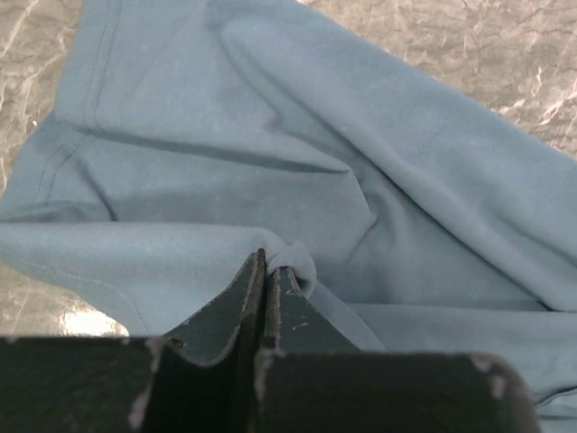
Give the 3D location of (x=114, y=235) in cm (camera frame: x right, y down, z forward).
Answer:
(-9.1, 1.0, 22.7)

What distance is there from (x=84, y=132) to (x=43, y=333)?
0.395 ft

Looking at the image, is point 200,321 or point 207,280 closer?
point 200,321

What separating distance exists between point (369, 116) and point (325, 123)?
1.02 inches

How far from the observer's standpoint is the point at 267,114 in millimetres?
254

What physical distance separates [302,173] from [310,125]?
0.096ft

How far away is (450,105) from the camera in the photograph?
26.4cm

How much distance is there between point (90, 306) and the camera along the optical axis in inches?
10.11

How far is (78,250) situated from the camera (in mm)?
230

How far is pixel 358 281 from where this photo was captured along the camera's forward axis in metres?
0.265

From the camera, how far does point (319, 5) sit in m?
0.269

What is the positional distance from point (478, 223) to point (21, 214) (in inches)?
10.43

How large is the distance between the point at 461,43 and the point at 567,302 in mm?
174

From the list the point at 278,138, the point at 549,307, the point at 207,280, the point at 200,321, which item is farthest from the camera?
the point at 549,307

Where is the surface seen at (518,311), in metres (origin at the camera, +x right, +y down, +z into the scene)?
(0.138, 0.057, 0.262)

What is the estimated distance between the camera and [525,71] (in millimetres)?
278

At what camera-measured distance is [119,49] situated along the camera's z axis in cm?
25.2

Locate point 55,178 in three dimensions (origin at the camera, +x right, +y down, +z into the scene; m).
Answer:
(-0.134, -0.022, 0.249)

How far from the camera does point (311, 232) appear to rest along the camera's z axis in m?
0.260

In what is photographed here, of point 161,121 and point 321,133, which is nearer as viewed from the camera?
point 161,121

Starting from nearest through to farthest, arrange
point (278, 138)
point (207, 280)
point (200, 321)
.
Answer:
point (200, 321)
point (207, 280)
point (278, 138)

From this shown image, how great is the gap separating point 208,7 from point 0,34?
0.410 ft

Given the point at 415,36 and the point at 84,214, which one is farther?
the point at 415,36
